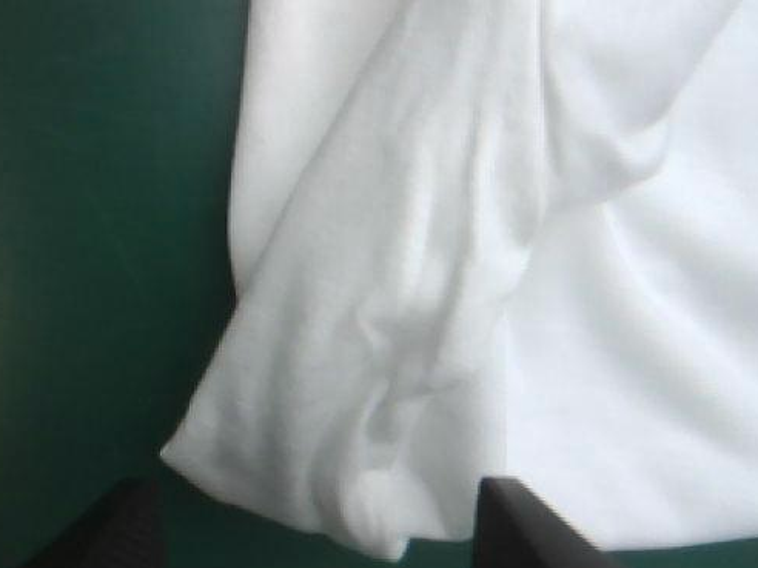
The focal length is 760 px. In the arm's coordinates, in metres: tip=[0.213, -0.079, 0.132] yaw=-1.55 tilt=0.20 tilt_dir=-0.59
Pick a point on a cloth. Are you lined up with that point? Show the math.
Cloth: at (524, 257)
Where the gripper would land: (304, 452)
Offset right in the image ≈ 0.041 m
Offset up in the image ≈ 0.039 m
Image right, in the arm's axes = (cos(yaw), sin(yaw)) = (cos(-1.55), sin(-1.55)) = (0.021, -1.000)
Image up, in the arm's axes = (-sin(yaw), cos(yaw)) = (1.000, 0.021)
Move = offset right · image right + offset up · image up = 0.041 · (0.021, -1.000) + 0.039 · (1.000, 0.021) = (0.040, -0.040) m
Goal = tip + move = (0.213, -0.079) + (0.040, -0.040) = (0.253, -0.119) m
Length of the move = √(0.040² + (-0.040)²) = 0.057 m
Lined up (within 0.02 m)? 0.057 ≥ 0.02, so no
